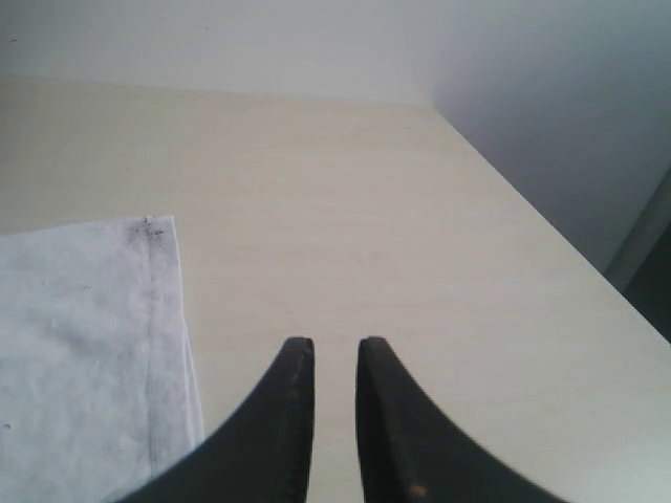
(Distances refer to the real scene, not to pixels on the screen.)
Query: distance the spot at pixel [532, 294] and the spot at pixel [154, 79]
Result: ~49.4 centimeters
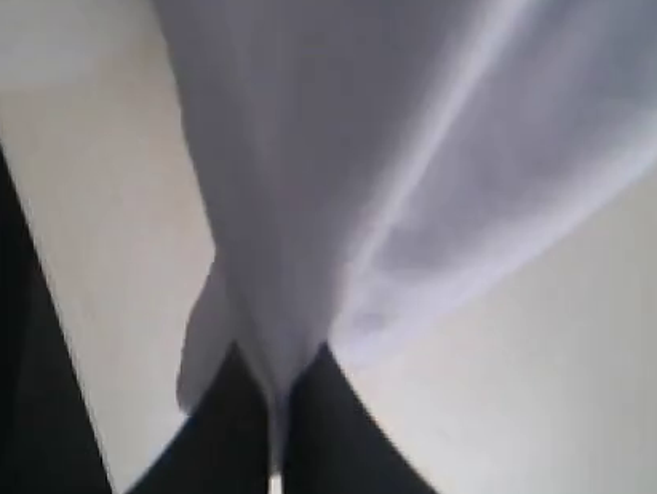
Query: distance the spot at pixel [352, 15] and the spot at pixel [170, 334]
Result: ~11.1 centimeters
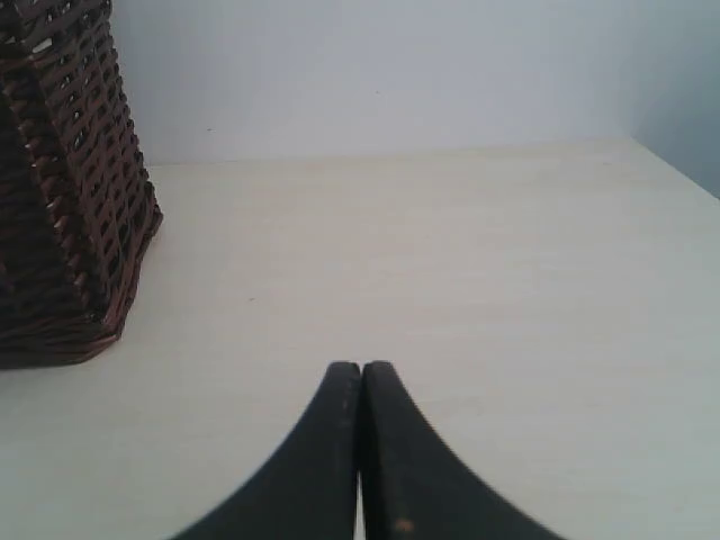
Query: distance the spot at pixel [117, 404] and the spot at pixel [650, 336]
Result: ~38.2 centimeters
